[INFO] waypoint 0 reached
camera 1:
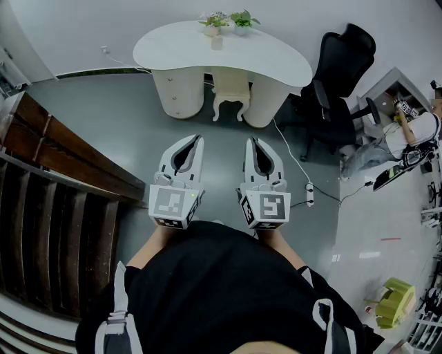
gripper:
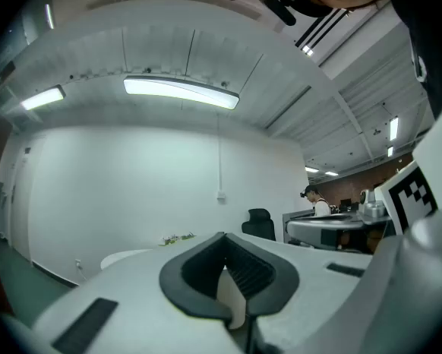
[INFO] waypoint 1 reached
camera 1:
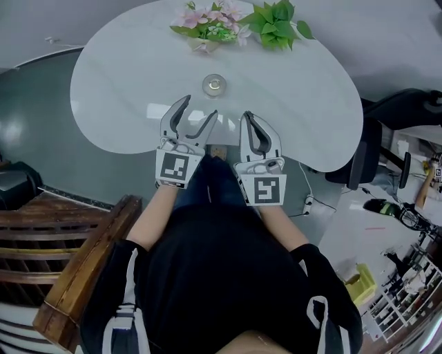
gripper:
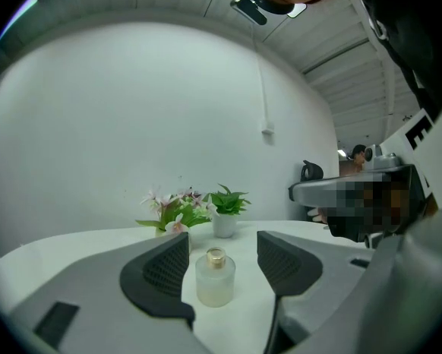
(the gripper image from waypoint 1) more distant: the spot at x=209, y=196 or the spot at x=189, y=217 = spot at x=209, y=196
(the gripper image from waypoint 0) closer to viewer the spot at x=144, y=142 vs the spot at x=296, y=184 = spot at x=144, y=142
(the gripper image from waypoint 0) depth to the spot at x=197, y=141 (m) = 1.48
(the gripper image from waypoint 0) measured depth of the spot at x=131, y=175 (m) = 1.09
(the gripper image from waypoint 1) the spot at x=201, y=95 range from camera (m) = 0.52
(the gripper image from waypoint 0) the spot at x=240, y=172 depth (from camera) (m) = 1.57
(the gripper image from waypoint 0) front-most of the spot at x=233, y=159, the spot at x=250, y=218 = spot at x=250, y=218
